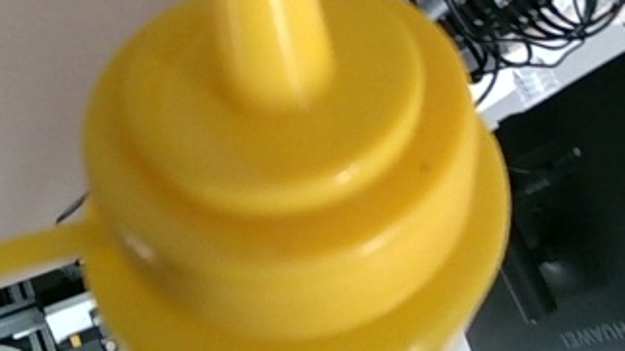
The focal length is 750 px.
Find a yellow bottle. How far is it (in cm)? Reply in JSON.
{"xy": [296, 171], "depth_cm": 6.4}
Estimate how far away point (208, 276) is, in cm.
6.4
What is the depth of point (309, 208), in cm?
6.4
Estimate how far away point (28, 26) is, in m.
0.44
